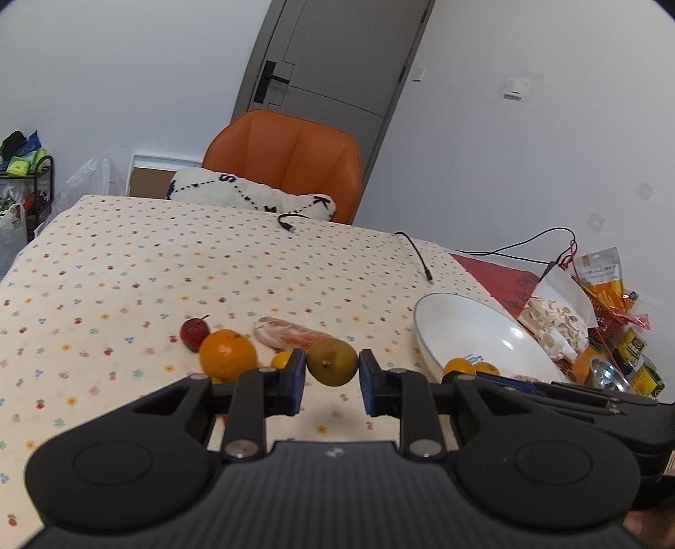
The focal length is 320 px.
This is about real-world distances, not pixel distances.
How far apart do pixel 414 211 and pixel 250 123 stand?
2.996 feet

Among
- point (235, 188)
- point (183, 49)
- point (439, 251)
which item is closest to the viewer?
point (439, 251)

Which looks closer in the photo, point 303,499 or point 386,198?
point 303,499

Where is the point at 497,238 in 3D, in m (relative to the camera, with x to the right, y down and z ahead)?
(0.606, -0.162, 1.048)

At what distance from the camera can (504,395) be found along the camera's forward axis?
0.269ft

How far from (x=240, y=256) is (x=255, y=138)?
0.643 m

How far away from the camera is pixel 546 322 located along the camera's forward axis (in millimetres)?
443

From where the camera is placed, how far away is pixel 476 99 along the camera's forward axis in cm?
110.7

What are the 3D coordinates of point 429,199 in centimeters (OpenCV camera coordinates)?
(44.5, -38.2, 138.3)

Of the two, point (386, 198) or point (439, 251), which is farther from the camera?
point (386, 198)

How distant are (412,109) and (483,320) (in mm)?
1522

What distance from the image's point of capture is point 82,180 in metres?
1.030

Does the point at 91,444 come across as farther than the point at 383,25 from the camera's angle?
No

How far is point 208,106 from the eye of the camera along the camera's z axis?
131.7 centimetres

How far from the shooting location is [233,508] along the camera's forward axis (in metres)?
0.041

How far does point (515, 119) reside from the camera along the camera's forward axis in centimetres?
93.8

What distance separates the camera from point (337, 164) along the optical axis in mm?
877

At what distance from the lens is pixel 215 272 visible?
12.73 inches

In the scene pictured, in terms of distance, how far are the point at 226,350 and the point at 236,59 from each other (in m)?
1.602

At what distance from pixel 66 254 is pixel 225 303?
199 millimetres

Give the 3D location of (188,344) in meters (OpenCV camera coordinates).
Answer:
(-0.111, 0.048, 0.219)

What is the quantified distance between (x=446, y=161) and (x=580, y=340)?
1.101 m

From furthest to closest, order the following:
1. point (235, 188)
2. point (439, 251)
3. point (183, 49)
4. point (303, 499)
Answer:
point (183, 49)
point (235, 188)
point (439, 251)
point (303, 499)
